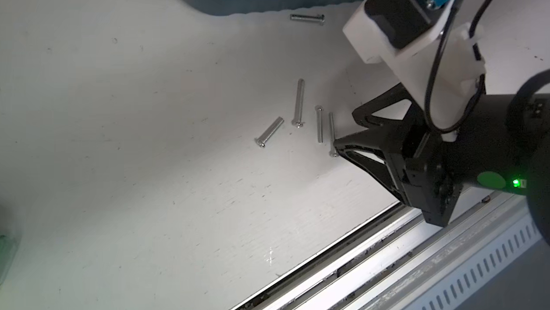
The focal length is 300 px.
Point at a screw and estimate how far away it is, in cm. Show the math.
Position in the image: (264, 138)
Edges: (257, 144), (283, 120)
Size in pixels = √((283 − 257)² + (144 − 120)²) = 35 px
Real size ≈ 3.3 cm
Depth = focal length × real size / size in pixels = 300 × 3.3 / 35 = 28.3 cm
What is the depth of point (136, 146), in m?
0.25
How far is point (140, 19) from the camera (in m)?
0.25
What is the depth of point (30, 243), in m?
0.23
